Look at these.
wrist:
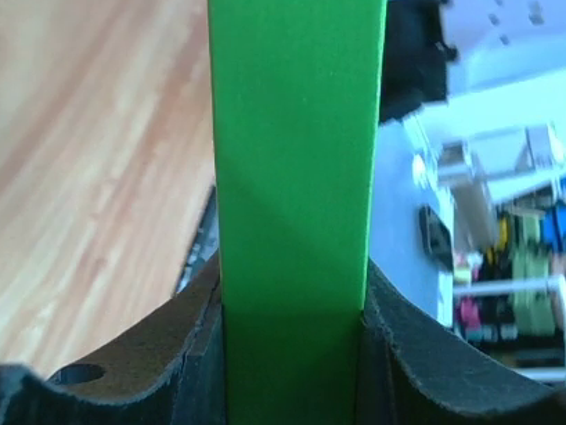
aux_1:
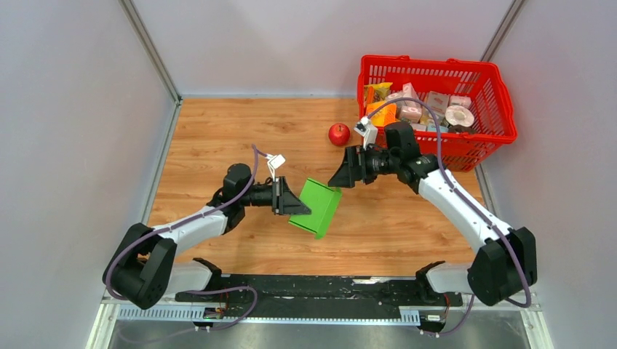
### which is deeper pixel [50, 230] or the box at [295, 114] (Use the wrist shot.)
Pixel [50, 230]

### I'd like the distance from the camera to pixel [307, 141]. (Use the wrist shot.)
86 millimetres

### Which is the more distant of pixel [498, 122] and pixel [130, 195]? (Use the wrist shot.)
Pixel [498, 122]

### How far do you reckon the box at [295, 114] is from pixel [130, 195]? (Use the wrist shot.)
275 millimetres

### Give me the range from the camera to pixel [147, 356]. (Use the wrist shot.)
81 millimetres

